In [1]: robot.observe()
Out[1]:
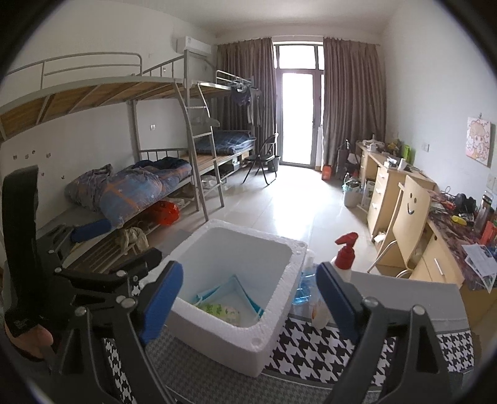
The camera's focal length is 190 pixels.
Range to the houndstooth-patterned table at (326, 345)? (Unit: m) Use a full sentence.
The houndstooth-patterned table at (326, 345) lies at roughly 0.26 meters from the camera.
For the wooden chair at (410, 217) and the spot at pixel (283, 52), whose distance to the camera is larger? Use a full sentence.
Comparing the wooden chair at (410, 217) with the spot at pixel (283, 52), the object at greater depth is the spot at pixel (283, 52).
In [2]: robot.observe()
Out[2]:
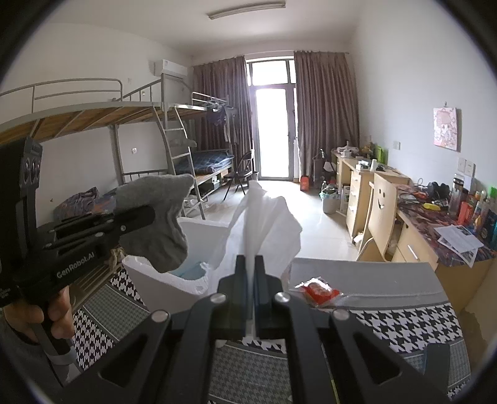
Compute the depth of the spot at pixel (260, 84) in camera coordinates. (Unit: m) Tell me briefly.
The spot at pixel (260, 84) sits 3.28 meters from the camera.
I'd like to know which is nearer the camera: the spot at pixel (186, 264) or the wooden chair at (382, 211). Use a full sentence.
Of the spot at pixel (186, 264) and the wooden chair at (382, 211), the camera is closer to the spot at pixel (186, 264).
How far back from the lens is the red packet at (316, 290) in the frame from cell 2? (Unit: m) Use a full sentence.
The z-distance from the camera to the red packet at (316, 290) in the frame from cell 2 is 0.36 meters.
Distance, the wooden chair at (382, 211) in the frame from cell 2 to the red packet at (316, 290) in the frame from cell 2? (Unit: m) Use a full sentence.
The estimated distance from the red packet at (316, 290) in the frame from cell 2 to the wooden chair at (382, 211) in the frame from cell 2 is 0.88 meters.
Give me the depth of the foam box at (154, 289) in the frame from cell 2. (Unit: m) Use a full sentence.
From where the picture was taken, the foam box at (154, 289) in the frame from cell 2 is about 0.24 meters away.
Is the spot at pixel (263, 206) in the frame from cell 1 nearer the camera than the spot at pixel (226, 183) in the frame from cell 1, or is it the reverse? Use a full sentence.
Of the spot at pixel (263, 206) in the frame from cell 1 and the spot at pixel (226, 183) in the frame from cell 1, the one in front from the camera's view is the spot at pixel (263, 206) in the frame from cell 1.
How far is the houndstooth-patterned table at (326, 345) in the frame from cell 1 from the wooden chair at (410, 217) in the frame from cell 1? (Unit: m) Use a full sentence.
As the crow flies, the houndstooth-patterned table at (326, 345) in the frame from cell 1 to the wooden chair at (410, 217) in the frame from cell 1 is 0.98 meters.
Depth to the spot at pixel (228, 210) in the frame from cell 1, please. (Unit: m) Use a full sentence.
In camera coordinates, the spot at pixel (228, 210) in the frame from cell 1 has a depth of 2.26 meters.
